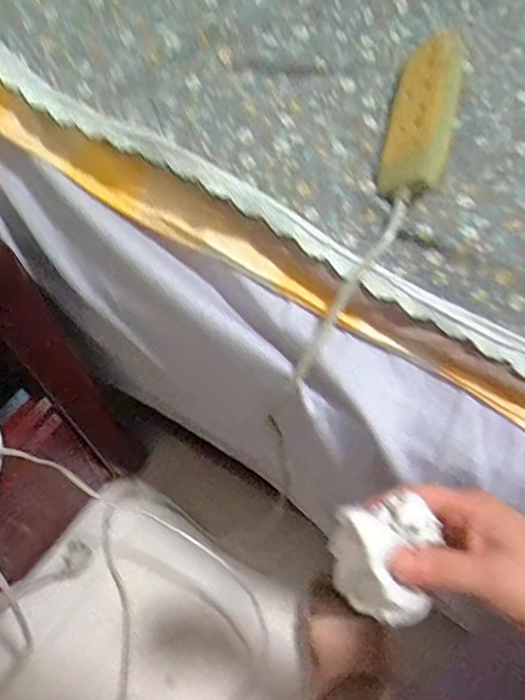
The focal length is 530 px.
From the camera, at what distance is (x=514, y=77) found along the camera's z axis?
19.93 inches

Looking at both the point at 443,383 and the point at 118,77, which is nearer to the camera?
the point at 443,383

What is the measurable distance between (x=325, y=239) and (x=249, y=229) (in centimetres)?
6.6

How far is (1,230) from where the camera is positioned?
1.959ft

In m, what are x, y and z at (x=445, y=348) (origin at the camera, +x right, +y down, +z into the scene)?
(0.146, -0.001, 0.417)

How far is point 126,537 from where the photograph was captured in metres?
0.840

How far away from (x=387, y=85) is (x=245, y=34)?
0.448ft

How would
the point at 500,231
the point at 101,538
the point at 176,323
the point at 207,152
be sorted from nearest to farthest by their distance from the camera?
the point at 500,231, the point at 207,152, the point at 176,323, the point at 101,538

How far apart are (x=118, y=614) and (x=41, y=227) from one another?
56.6 cm

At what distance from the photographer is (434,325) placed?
416mm

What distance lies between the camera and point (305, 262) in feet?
1.464

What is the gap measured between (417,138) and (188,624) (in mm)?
709

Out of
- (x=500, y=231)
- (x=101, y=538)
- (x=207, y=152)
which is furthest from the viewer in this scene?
(x=101, y=538)

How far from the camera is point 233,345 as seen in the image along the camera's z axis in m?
0.482

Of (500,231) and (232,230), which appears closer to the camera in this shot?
(500,231)

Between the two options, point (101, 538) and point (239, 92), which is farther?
point (101, 538)

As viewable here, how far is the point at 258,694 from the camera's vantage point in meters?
0.689

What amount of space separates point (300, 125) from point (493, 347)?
0.837 ft

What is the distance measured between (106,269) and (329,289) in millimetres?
229

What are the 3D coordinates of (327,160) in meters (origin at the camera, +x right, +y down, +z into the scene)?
(0.057, -0.164, 0.470)

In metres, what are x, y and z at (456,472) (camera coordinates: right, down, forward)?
(0.156, 0.098, 0.413)

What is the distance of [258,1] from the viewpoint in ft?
1.653

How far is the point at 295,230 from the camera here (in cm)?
44.2
